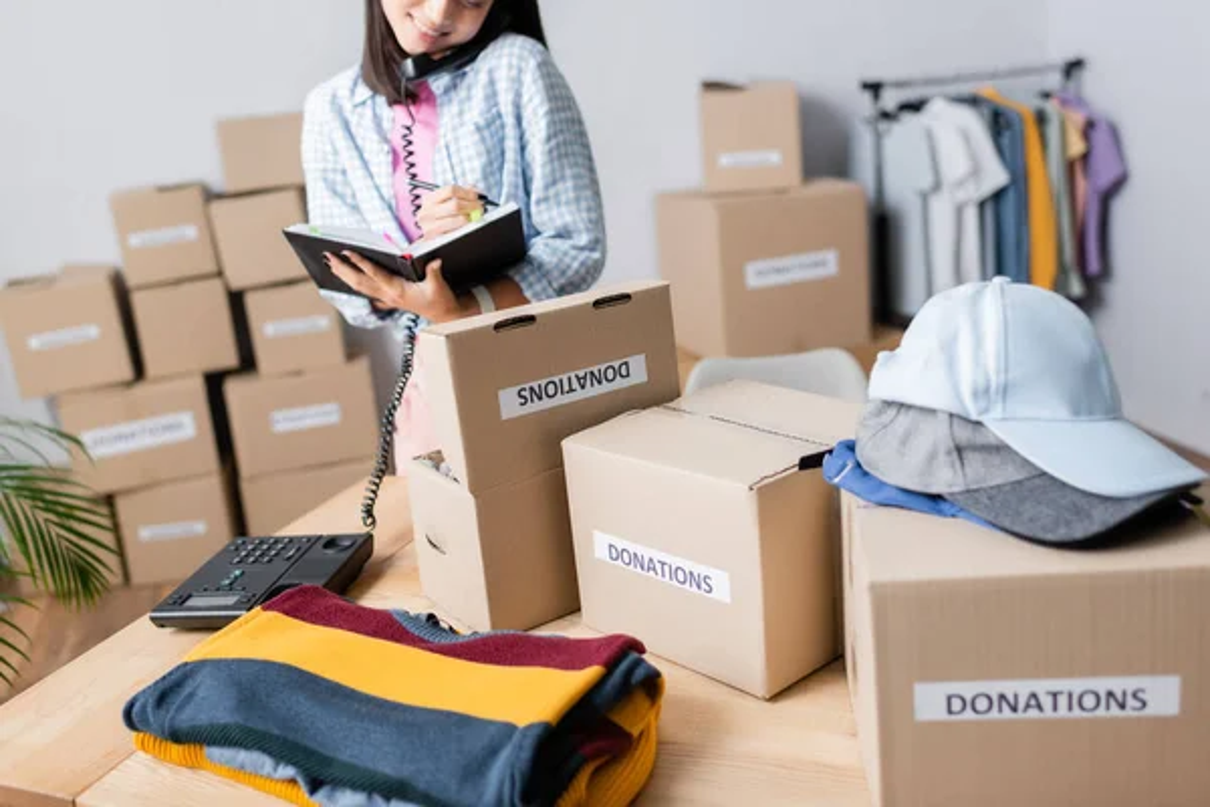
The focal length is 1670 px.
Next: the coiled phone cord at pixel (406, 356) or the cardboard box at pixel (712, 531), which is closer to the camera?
The nearer one is the cardboard box.
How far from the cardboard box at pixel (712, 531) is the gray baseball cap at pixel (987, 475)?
About 0.8 feet apart.
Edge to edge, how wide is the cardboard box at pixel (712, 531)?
Just about 0.9 feet.
